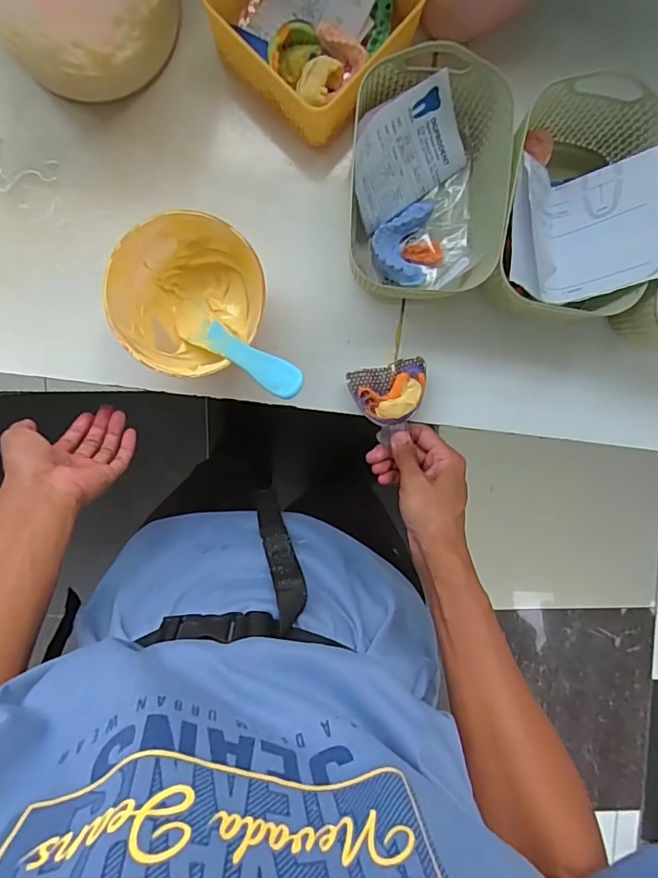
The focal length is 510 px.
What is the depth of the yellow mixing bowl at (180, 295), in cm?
42.4
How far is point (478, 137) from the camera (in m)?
0.377
